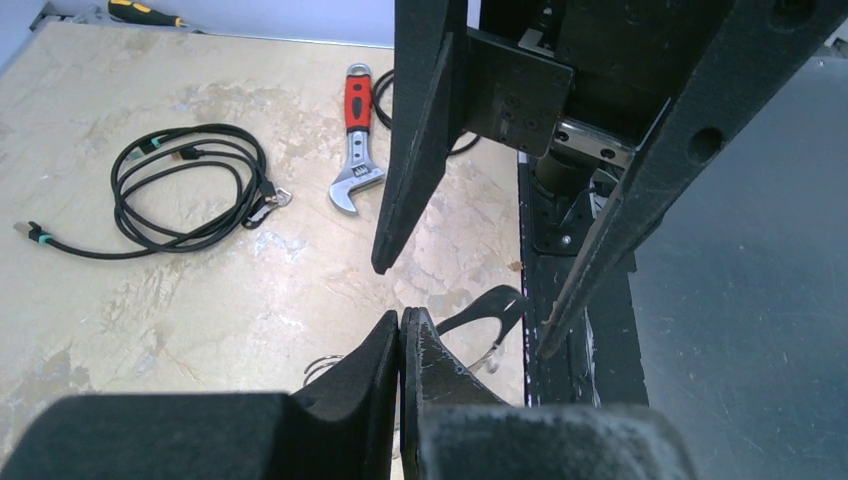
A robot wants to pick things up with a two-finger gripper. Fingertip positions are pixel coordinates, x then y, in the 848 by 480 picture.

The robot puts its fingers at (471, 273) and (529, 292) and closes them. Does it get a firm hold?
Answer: No

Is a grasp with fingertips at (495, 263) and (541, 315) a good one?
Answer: No

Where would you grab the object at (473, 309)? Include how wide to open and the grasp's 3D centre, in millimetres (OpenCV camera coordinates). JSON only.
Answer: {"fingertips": [[460, 305], [523, 325]], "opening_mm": 62, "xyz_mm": [58, 68, 408]}

